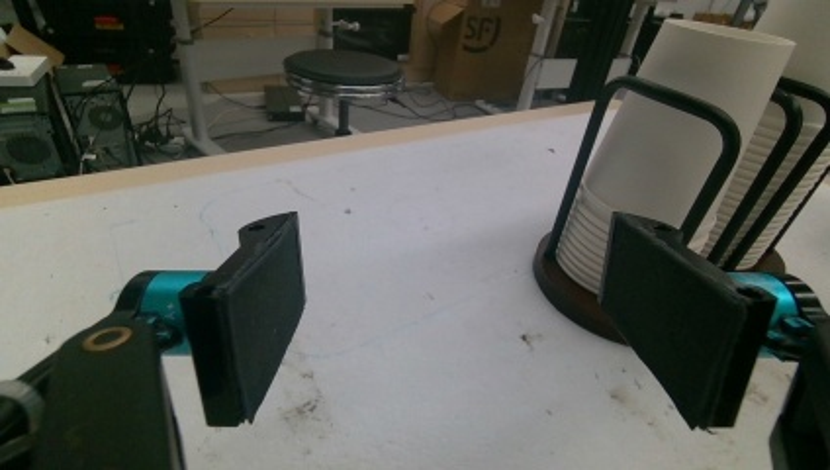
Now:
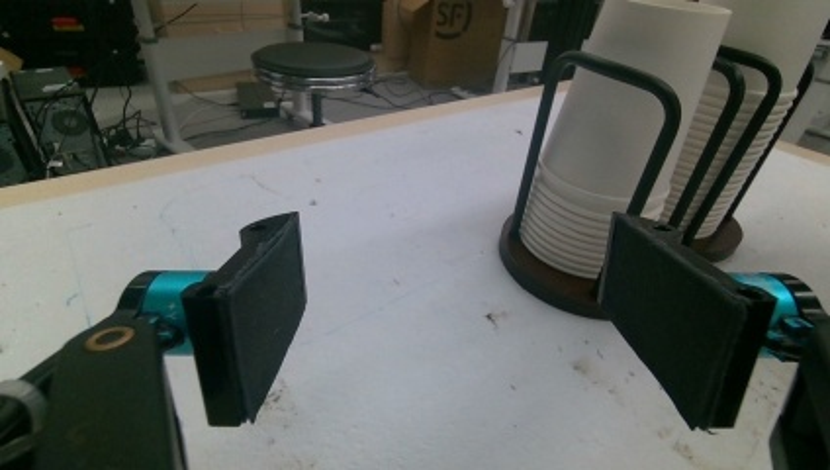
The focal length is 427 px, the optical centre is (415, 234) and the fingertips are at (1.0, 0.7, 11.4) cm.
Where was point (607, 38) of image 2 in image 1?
[662, 64]
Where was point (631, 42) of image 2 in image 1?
[687, 69]
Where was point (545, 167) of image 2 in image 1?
[587, 188]
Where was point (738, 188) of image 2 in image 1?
[784, 221]
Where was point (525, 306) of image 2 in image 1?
[561, 329]
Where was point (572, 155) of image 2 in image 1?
[617, 178]
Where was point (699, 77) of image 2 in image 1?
[757, 107]
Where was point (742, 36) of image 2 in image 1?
[802, 68]
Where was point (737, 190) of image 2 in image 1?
[782, 223]
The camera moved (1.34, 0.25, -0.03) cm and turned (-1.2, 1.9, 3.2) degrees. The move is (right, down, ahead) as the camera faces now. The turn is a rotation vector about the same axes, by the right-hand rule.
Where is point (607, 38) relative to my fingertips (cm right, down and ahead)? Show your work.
In image 1: (662, 64)
Lens distortion: small
Corrected for the turn = (662, 64) rotated by (1.2, -1.9, -3.2) degrees = (636, 44)
Parallax in x = 636 - 607 = 29 px
Pixels from centre = 636 - 415 = 221 px
Depth = (focal length · move right - pixels from centre · move ahead) / parallax = (427 · 1.34 - 221 · (-0.03)) / 29 = (572.18 - (-6.63)) / 29 = 578.81 / 29 = 20.0 cm
Right of the camera ≈ 9.1 cm
Down from the camera ≈ -9.3 cm
From the fingertips = (right, down, depth) - fingertips = (9.1, -9.3, 20.0) - (1.0, 0.7, 11.4) = (8.1, -10.0, 8.6) cm
Would the fingertips close on that exact spot? no
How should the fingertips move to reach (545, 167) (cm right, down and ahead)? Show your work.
In image 1: (587, 188)
Lens distortion: small
Corrected for the turn = (587, 188) rotated by (1.2, -1.9, -3.2) degrees = (568, 171)
Parallax in x = 568 - 545 = 23 px
Pixels from centre = 568 - 415 = 153 px
Depth = (focal length · move right - pixels from centre · move ahead) / parallax = (427 · 1.34 - 153 · (-0.03)) / 23 = (572.18 - (-4.59)) / 23 = 576.77 / 23 = 25.1 cm
Right of the camera = (x - centre x) · depth / focal length = (545 - 415) · 25.1 / 427 = 7.6 cm
Down from the camera = (y - centre y) · depth / focal length = (167 - 234) · 25.1 / 427 = -3.9 cm
From the fingertips = (right, down, depth) - fingertips = (7.6, -3.9, 25.1) - (1.0, 0.7, 11.4) = (6.6, -4.6, 13.7) cm
Would the fingertips close on that exact spot? no
